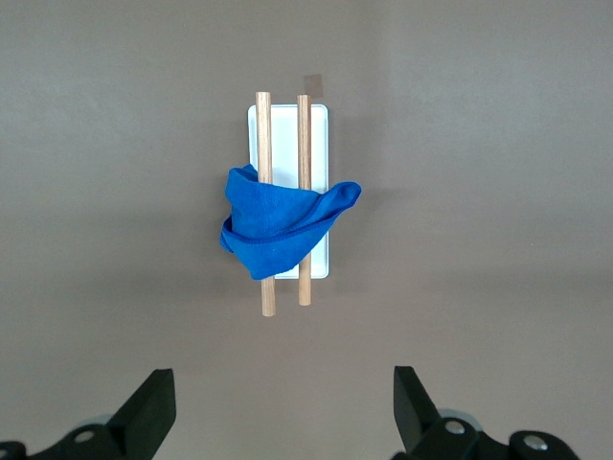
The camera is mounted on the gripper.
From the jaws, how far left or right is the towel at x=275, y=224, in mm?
26 millimetres to the left.
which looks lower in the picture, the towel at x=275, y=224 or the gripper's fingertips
The gripper's fingertips.
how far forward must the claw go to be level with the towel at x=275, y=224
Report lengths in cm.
23.2 centimetres.
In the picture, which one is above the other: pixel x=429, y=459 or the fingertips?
The fingertips.
